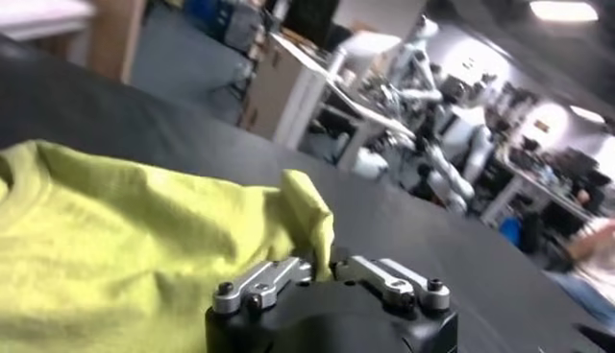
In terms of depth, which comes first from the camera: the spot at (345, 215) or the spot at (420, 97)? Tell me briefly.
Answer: The spot at (345, 215) is nearer.
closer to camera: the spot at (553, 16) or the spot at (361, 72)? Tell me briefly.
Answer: The spot at (361, 72) is closest.
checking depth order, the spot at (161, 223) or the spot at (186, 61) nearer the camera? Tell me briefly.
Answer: Going with the spot at (161, 223).
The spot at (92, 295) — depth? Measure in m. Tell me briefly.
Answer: It's about 0.23 m away.
